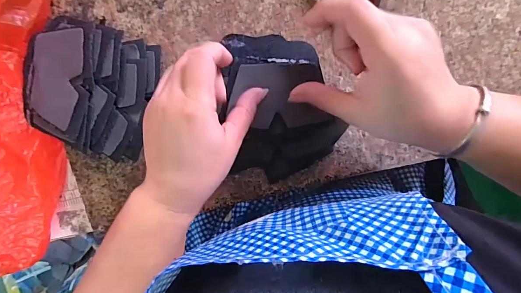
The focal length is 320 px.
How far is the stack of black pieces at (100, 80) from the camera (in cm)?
30.4
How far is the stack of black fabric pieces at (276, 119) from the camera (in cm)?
29.4
